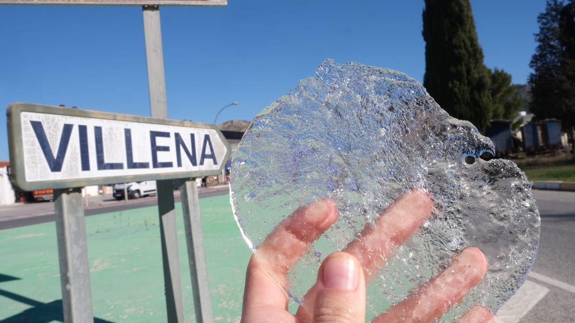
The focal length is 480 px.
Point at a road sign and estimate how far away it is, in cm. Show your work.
Position in the image: (106, 148)
Edges: (9, 145), (229, 151)
Size in the image = √((229 − 9)² + (151 − 145)²) = 220 px
Physical size ≈ 115.0 cm
Depth = focal length × physical size ÷ size in the image = 480 × 115.0 ÷ 220 = 250.9 cm
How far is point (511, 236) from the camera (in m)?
1.82
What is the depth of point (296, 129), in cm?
184.9
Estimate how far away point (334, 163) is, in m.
1.83
